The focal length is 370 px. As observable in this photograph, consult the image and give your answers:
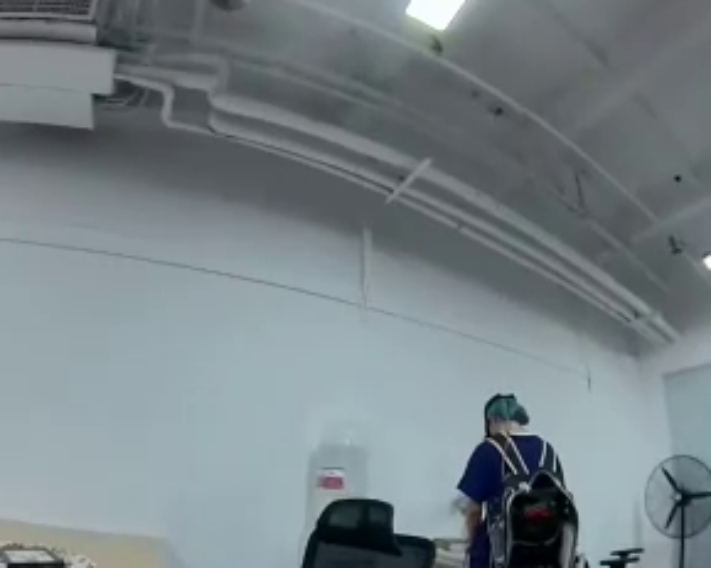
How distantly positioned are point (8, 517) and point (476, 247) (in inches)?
141.34

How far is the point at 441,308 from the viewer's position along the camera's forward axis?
8.817 ft

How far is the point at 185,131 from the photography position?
93.98 inches

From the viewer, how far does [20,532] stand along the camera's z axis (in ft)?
2.60

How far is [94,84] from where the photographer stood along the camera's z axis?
164.7cm

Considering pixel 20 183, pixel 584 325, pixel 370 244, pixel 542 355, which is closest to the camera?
pixel 20 183

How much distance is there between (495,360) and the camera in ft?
8.97

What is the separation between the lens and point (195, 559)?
124.2cm

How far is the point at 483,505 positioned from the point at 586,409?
236.3 centimetres

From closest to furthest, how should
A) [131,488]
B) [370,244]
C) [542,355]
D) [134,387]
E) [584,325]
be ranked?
[131,488]
[134,387]
[370,244]
[542,355]
[584,325]

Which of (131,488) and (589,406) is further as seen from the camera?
(589,406)

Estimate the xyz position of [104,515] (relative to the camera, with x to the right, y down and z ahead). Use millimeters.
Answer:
(-1075, 952, 1150)

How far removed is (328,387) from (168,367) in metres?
0.86

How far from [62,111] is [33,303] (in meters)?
1.11

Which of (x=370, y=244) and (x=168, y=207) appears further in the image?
(x=370, y=244)

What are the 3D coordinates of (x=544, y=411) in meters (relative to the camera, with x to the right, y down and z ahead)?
(1.534, 0.916, 2.784)

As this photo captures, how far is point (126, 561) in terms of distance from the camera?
78.3 cm

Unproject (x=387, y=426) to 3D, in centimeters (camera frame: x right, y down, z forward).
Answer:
(20.4, 79.6, 204.1)

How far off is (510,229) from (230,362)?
2.08 metres

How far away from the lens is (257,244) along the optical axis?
220.5 cm

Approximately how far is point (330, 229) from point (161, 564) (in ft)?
6.99

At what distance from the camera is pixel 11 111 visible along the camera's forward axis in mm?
1612

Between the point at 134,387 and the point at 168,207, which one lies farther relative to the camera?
the point at 168,207
